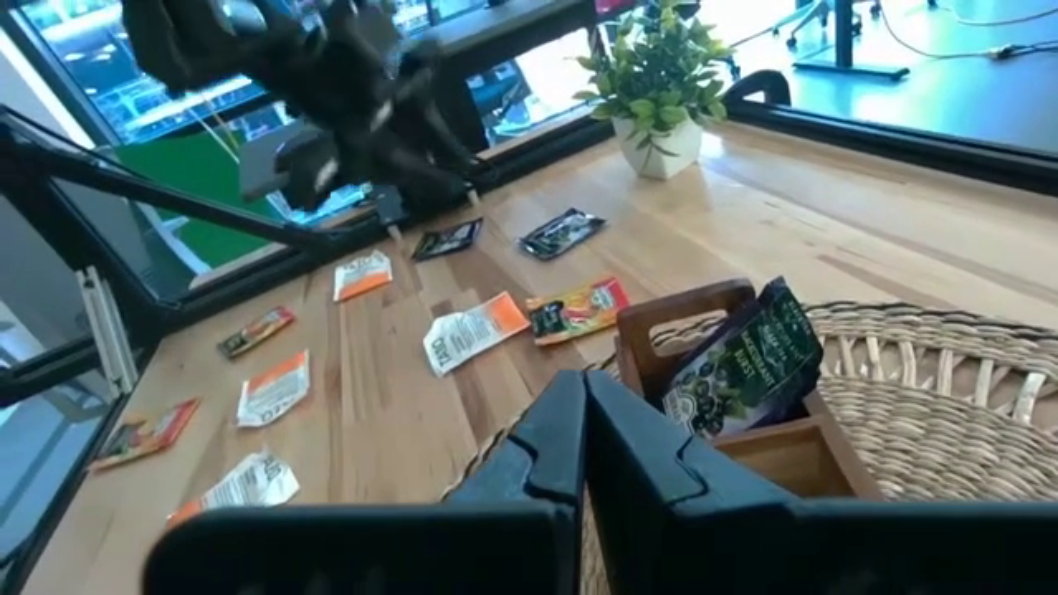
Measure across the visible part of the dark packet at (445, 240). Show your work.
Real size ≈ 7.6 cm
Opposite edges: (415, 249), (477, 232)
Size in the image = √((477 - 415)² + (249 - 232)²) = 64 px
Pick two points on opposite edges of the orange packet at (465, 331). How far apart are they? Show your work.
Real size ≈ 8.3 cm
Opposite edges: (426, 354), (515, 304)
Size in the image = √((515 - 426)² + (354 - 304)²) = 102 px
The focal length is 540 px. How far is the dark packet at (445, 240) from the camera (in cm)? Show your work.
Distance from the camera = focal length · real size / size in the image = 540 · 7.6 / 64 = 64.1 cm
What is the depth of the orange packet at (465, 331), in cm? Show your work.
Distance from the camera = focal length · real size / size in the image = 540 · 8.3 / 102 = 43.9 cm
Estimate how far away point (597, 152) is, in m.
0.699
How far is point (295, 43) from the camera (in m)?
0.387
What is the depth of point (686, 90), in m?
0.497
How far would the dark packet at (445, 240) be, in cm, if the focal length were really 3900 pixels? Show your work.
Distance from the camera = focal length · real size / size in the image = 3900 · 7.6 / 64 = 463.1 cm
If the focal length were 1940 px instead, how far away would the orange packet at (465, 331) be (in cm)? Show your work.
Distance from the camera = focal length · real size / size in the image = 1940 · 8.3 / 102 = 157.9 cm
